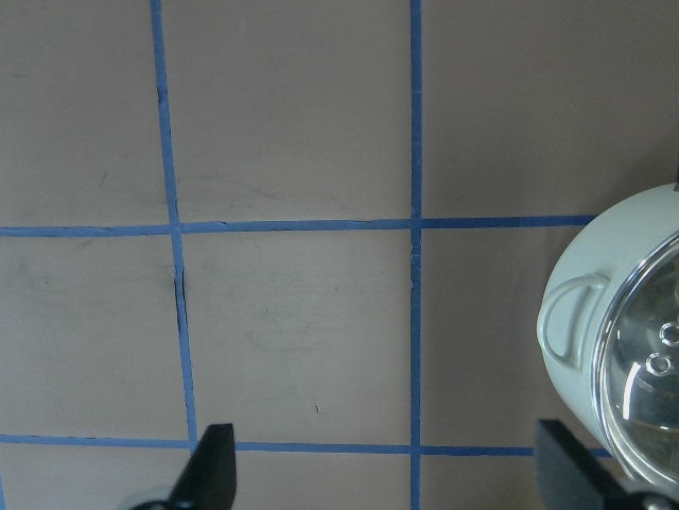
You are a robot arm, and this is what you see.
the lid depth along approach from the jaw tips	10.2 inches.
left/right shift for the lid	Right 9.6 inches.
